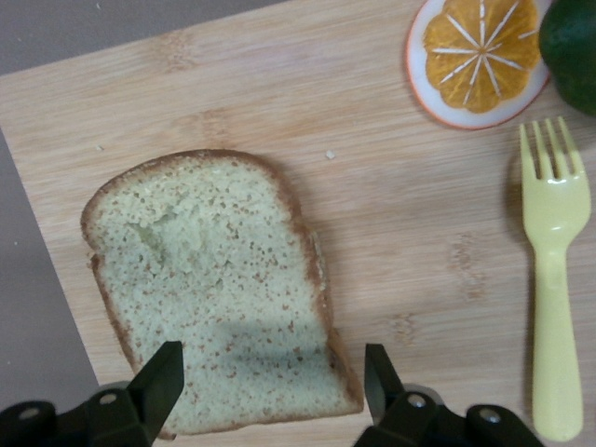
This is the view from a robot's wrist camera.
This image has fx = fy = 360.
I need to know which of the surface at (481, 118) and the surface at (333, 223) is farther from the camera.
The surface at (333, 223)

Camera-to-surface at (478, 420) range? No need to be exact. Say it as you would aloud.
Ten centimetres

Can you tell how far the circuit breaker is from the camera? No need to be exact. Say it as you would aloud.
Not in frame

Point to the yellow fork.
(554, 279)

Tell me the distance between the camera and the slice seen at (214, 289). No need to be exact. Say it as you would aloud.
Seventeen centimetres

